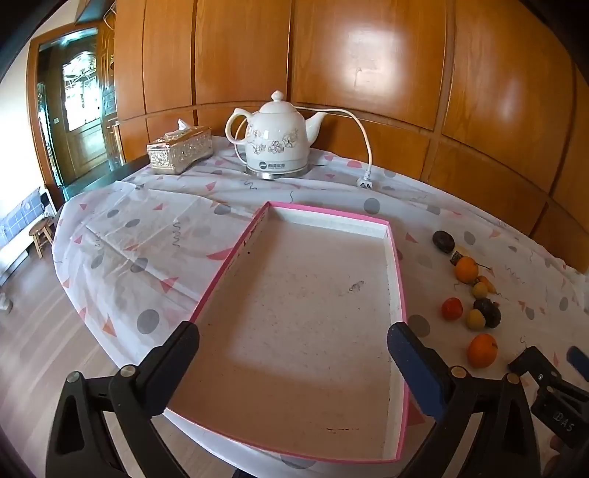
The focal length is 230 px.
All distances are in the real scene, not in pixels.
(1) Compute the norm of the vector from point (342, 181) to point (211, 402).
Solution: 48.3 centimetres
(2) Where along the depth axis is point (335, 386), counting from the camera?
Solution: 17.0 centimetres
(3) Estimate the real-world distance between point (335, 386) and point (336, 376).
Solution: 1.0 centimetres
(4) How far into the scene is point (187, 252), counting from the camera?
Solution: 29.6 centimetres
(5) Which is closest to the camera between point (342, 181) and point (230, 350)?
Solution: point (230, 350)
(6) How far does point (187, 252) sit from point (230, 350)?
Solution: 16.7 centimetres
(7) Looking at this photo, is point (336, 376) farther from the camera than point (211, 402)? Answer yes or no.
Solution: yes
